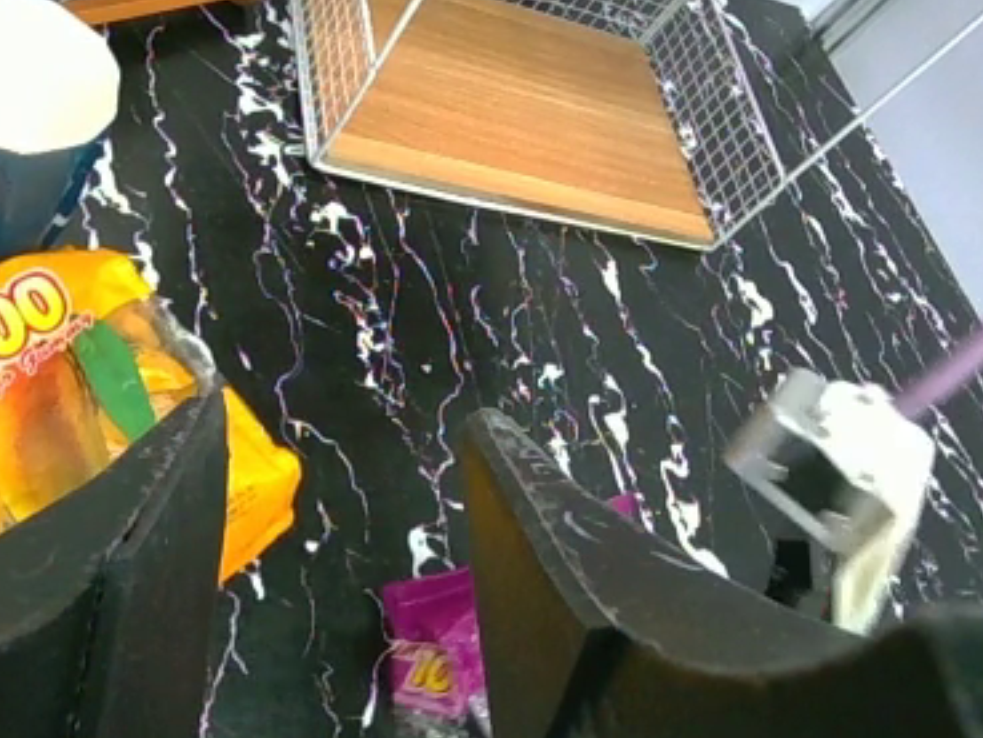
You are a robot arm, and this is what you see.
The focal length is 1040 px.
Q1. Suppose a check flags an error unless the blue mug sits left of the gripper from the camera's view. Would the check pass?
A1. Yes

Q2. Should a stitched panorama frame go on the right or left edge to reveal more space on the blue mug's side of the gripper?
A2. Left

